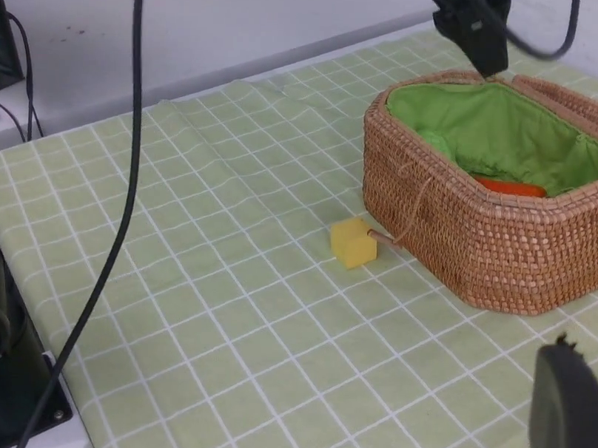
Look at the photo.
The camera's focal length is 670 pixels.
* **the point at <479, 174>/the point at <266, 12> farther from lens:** The point at <266, 12>.
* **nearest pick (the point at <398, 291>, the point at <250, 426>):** The point at <250, 426>.
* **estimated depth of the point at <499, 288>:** 23.3 in.
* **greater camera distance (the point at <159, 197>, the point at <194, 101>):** The point at <194, 101>.
